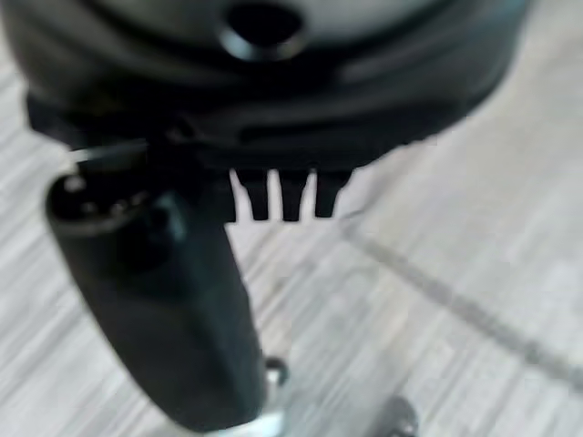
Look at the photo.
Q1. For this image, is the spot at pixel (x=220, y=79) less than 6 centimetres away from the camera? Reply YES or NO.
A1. YES

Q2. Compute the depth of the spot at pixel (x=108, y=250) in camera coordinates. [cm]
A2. Its depth is about 5.5 centimetres.

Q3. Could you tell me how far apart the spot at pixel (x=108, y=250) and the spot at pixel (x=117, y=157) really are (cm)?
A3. roughly 1.9 centimetres

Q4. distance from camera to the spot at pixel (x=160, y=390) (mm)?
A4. Depth: 70 millimetres.

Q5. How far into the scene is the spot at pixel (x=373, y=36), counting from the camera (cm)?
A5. Approximately 4.5 centimetres.

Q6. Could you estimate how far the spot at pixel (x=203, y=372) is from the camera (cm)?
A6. I'd say 7.0 centimetres.

